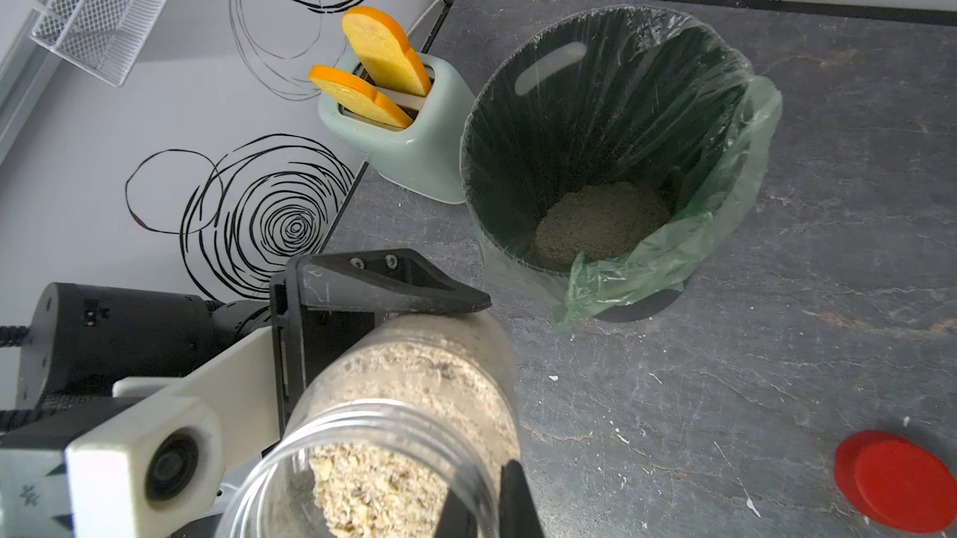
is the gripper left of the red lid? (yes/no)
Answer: yes
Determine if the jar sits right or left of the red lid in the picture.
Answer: left
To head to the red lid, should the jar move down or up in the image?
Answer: down
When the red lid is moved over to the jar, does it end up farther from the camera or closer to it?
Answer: closer
